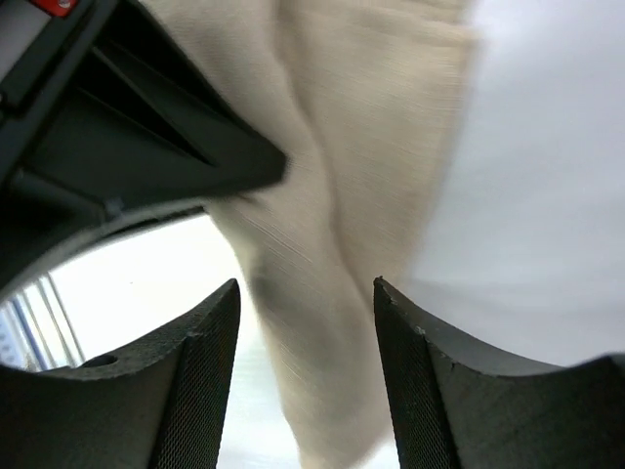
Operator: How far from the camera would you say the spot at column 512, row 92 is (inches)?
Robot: 5.0 in
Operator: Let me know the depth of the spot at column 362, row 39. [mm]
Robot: 143 mm
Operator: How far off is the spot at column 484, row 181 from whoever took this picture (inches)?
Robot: 5.4 in
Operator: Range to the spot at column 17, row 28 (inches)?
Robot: 3.3 in
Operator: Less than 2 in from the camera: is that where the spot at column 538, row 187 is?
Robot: no
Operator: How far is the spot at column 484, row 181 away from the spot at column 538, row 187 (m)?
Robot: 0.017 m
